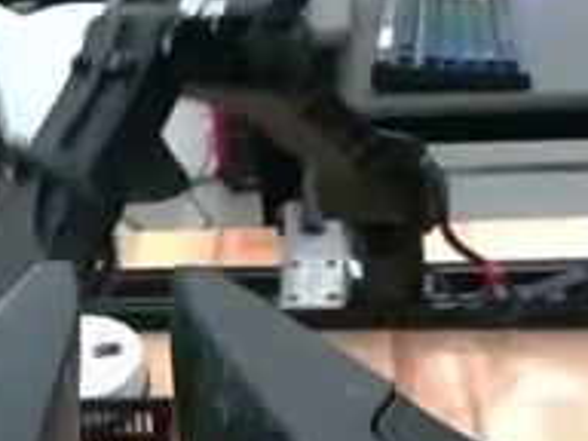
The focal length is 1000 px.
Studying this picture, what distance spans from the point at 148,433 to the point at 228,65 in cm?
27.5

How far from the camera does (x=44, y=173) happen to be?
0.421 metres

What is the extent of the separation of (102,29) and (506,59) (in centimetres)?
70.7

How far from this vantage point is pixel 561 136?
1098 mm

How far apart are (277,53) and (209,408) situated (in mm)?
438

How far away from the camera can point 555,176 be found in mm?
3014

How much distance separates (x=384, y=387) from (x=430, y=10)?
1.211 metres

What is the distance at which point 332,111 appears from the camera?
64.4cm

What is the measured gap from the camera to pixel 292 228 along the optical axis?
36.40 inches

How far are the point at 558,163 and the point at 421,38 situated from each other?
1.994m

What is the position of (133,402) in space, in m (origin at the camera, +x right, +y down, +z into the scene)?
(-0.106, 0.119, 0.653)

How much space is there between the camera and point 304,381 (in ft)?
0.264

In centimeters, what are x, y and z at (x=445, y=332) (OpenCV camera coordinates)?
(10.7, 8.3, 81.2)

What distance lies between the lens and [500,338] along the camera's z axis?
0.803 m

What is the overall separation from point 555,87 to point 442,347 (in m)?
0.397

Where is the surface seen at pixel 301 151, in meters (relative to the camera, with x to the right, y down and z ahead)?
(0.002, -0.043, 0.639)

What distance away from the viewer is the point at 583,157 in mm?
3110

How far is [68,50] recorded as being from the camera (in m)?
0.571
